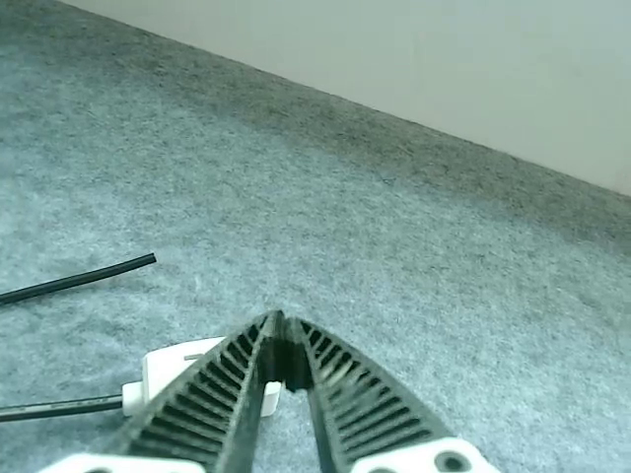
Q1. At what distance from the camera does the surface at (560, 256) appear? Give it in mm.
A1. 357 mm

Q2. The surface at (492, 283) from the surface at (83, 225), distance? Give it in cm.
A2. 26.3 cm

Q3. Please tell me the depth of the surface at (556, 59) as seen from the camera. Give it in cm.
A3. 38.4 cm

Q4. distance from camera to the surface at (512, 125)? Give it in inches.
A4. 17.0 in

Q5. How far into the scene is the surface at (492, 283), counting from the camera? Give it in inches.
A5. 12.4 in

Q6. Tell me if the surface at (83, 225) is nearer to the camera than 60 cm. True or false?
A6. True

